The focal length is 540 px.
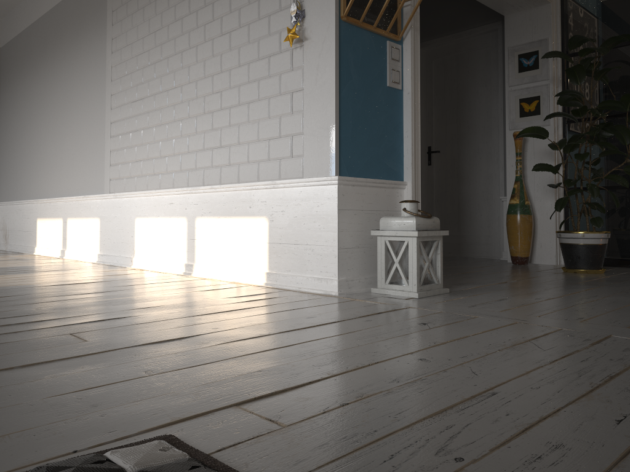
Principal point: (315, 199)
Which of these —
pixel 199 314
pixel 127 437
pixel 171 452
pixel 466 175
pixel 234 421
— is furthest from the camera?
pixel 466 175

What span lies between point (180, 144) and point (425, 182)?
3.02 meters

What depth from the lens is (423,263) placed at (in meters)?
2.72

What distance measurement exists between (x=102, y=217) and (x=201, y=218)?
1560 mm

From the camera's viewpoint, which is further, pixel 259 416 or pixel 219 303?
pixel 219 303

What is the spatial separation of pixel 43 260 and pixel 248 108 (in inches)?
118

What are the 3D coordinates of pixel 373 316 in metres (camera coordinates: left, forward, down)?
(-0.23, 2.13, 0.46)

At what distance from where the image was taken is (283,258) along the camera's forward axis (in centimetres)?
302

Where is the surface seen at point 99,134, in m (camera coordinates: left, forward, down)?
(1.91, 4.83, -0.57)

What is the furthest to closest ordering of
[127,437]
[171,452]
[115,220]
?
1. [115,220]
2. [127,437]
3. [171,452]

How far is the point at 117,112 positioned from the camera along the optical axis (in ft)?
14.8

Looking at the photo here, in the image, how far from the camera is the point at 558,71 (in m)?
4.67

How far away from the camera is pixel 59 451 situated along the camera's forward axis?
886 millimetres

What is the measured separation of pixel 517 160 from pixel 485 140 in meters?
0.90

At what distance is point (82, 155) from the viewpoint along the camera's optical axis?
508 cm

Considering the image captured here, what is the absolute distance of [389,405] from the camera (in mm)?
1100

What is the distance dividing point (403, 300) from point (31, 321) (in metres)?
1.55

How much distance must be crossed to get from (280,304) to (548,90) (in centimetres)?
336

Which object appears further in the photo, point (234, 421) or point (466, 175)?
point (466, 175)

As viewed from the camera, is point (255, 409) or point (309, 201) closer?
point (255, 409)

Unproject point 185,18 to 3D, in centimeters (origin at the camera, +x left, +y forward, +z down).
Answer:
(90, 379, -126)

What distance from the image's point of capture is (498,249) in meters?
5.29

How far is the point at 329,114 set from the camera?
2.76 metres
